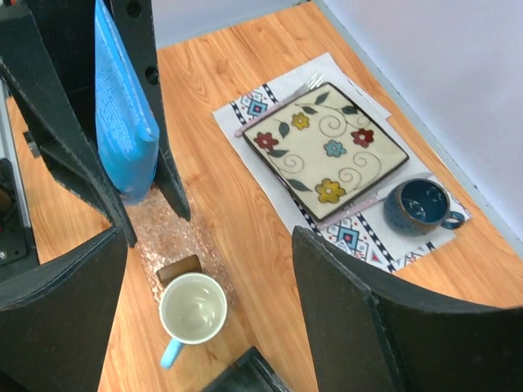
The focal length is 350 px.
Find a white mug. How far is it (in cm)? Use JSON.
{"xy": [192, 301], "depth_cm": 49.0}
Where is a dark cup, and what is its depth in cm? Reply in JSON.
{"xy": [416, 203], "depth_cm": 55.4}
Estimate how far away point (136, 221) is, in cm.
51.6
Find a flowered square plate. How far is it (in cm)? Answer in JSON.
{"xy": [327, 150], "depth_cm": 62.0}
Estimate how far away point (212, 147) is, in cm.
64.4
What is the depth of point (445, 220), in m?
0.519
